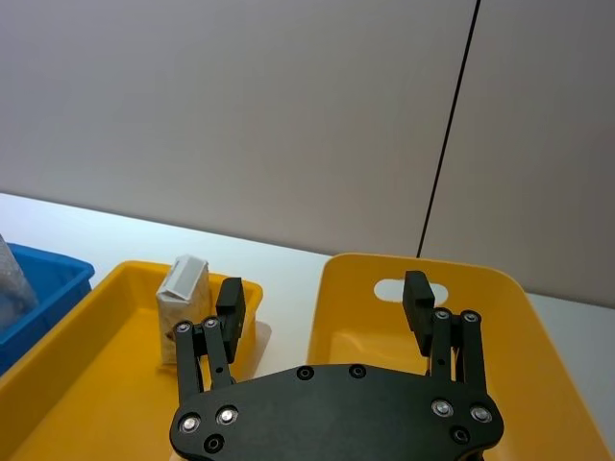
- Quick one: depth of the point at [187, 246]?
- 58.9 cm
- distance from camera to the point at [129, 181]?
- 61.9 cm
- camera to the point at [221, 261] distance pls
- 56.5 cm
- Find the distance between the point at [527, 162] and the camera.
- 45.9 cm
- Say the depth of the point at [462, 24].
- 39.7 cm
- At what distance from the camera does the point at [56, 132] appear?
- 59.4 cm
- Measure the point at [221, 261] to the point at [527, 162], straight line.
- 43.2 cm
